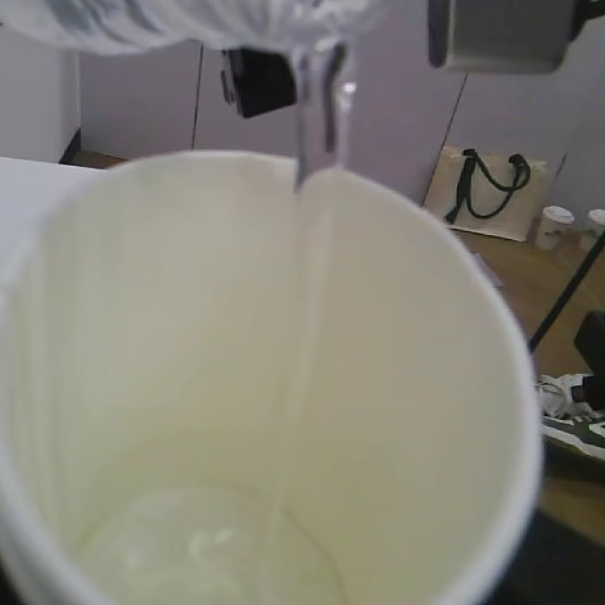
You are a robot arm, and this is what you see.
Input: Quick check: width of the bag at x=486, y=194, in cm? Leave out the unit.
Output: 35.5
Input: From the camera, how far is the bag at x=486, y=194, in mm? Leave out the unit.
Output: 2158
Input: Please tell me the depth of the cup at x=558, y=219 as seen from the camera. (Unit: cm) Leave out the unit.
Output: 211.2
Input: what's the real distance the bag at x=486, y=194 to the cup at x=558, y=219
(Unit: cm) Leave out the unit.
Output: 23.8
